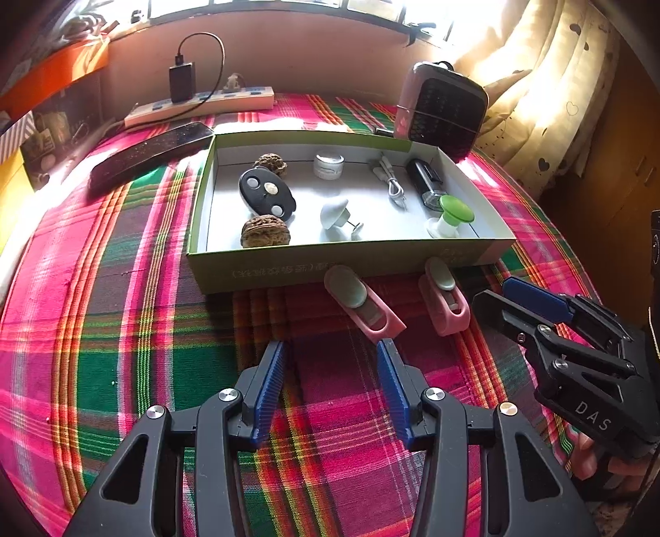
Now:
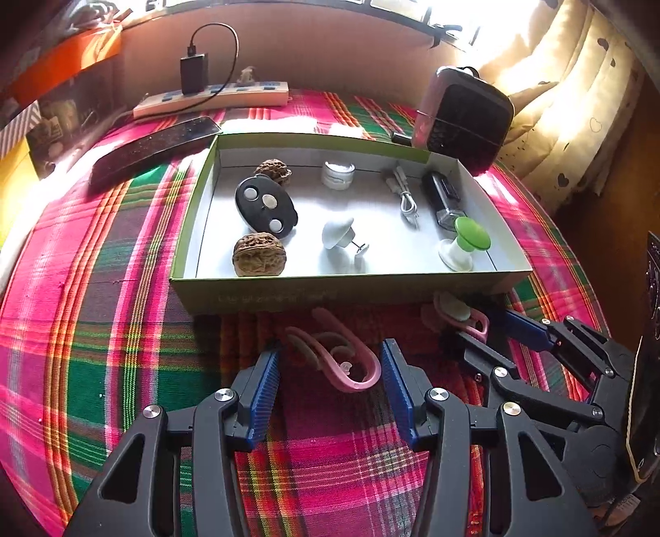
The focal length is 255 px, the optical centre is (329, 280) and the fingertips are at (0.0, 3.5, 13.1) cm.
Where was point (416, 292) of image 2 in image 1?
[410, 259]
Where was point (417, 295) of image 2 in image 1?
[411, 263]
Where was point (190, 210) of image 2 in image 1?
[198, 201]
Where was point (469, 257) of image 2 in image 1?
[455, 232]
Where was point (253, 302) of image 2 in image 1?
[265, 275]
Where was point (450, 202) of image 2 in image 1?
[433, 184]
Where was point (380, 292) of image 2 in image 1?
[378, 262]
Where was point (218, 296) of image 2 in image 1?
[232, 271]
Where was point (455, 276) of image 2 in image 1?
[444, 242]
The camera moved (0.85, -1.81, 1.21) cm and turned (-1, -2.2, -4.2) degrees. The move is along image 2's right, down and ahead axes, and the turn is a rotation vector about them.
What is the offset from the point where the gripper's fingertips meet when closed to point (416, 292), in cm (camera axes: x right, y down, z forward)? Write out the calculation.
In image 1: (410, 259)
Lens distortion: small
Without the rotation = (410, 259) rotated by (1, 2.2, 4.2) degrees = (423, 261)
Shift in y = 261 - 292 = -31 px
Pixels from centre = 261 - 280 = -19 px
Depth = (focal length * move down - pixels from centre * move ahead) / shift = (255 * (-1.81) - (-19) * 1.21) / (-31) = (-461.55 - (-22.99)) / (-31) = -438.56 / (-31) = 14.1 cm
Right of the camera ≈ 5.0 cm
Down from the camera ≈ 0.7 cm
From the fingertips = (right, down, depth) - fingertips = (5.0, 0.7, 14.1) - (0.0, 3.5, 13.1) = (5.0, -2.8, 1.0) cm
Between the fingers? no
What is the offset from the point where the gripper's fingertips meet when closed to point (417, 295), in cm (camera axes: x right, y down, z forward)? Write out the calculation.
In image 1: (411, 263)
Lens distortion: small
Without the rotation = (411, 263) rotated by (1, 2.2, 4.2) degrees = (423, 265)
Shift in y = 265 - 295 = -30 px
Pixels from centre = 265 - 280 = -15 px
Depth = (focal length * move down - pixels from centre * move ahead) / shift = (255 * (-1.81) - (-15) * 1.21) / (-30) = (-461.55 - (-18.15)) / (-30) = -443.4 / (-30) = 14.8 cm
Right of the camera ≈ 5.3 cm
Down from the camera ≈ 0.9 cm
From the fingertips = (right, down, depth) - fingertips = (5.3, 0.9, 14.8) - (0.0, 3.5, 13.1) = (5.3, -2.6, 1.7) cm
Between the fingers? no
